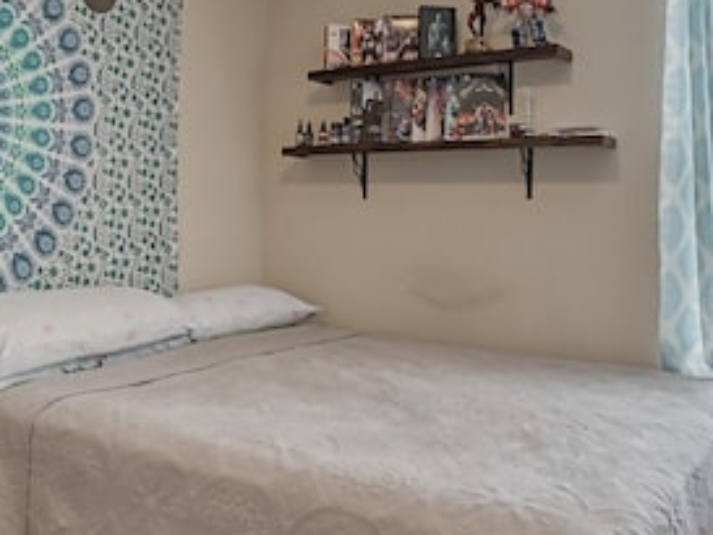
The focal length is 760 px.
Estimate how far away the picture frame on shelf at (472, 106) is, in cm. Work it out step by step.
Opposite edges: (446, 106), (509, 106)
Actual size: about 26.5 cm
Size in the image = 509 - 446 = 63 px
Depth = focal length * actual size / size in the image = 760 * 26.5 / 63 = 319.7 cm
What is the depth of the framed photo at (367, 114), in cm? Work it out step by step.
Opposite edges: (366, 80), (369, 139)
Actual size: about 26.3 cm
Size in the image = sqrt((369 - 366)^2 + (139 - 80)^2) = 59 px
Depth = focal length * actual size / size in the image = 760 * 26.3 / 59 = 338.8 cm
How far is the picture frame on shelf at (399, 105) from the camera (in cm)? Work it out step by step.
Opposite edges: (401, 78), (399, 140)
Actual size: about 27.5 cm
Size in the image = sqrt((401 - 399)^2 + (140 - 78)^2) = 62 px
Depth = focal length * actual size / size in the image = 760 * 27.5 / 62 = 337.1 cm
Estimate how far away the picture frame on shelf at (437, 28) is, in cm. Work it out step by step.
Opposite edges: (437, 5), (437, 57)
Actual size: about 22.2 cm
Size in the image = 57 - 5 = 52 px
Depth = focal length * actual size / size in the image = 760 * 22.2 / 52 = 324.5 cm
